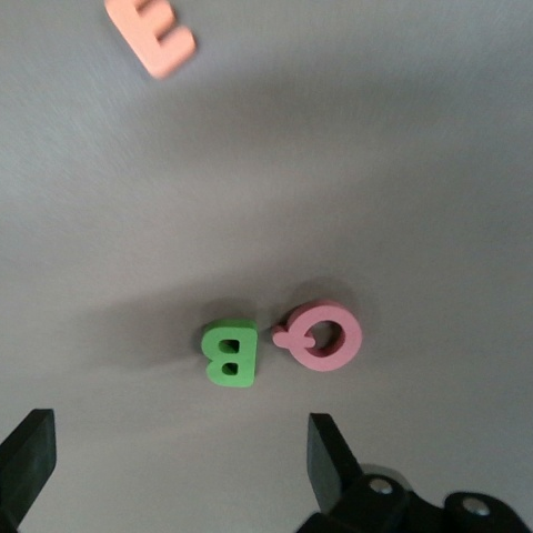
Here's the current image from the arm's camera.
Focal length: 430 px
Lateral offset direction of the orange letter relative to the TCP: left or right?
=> left
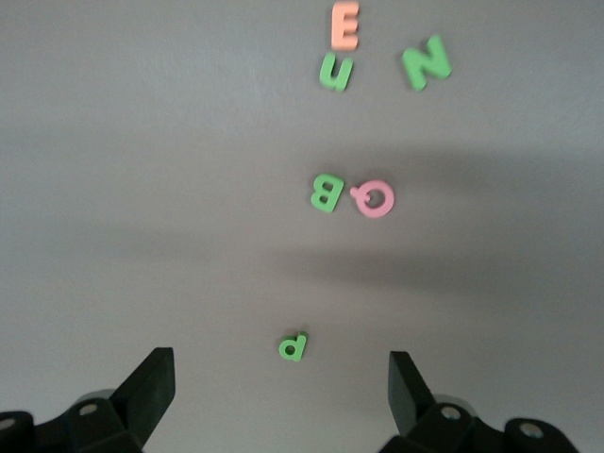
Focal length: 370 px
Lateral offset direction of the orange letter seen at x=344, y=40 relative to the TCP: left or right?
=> right
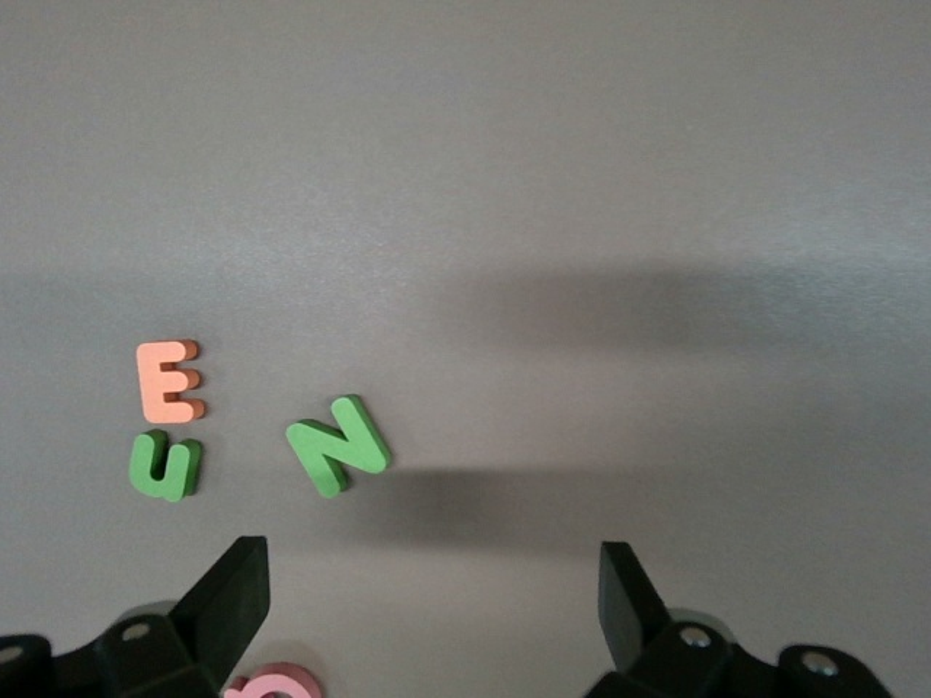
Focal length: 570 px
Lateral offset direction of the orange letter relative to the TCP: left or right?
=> left
